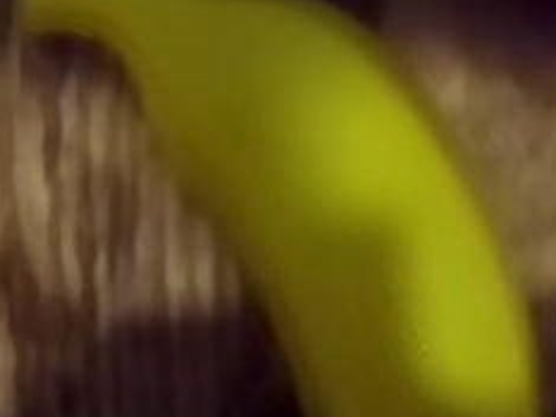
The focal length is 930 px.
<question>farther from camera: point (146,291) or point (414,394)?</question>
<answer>point (146,291)</answer>
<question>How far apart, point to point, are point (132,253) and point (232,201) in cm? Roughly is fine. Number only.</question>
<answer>3</answer>
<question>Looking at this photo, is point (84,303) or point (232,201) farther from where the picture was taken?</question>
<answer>point (84,303)</answer>
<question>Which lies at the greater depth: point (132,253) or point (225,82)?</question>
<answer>point (132,253)</answer>
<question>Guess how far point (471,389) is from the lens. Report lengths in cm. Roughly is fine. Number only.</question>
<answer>11</answer>
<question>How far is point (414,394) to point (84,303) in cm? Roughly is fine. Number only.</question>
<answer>5</answer>
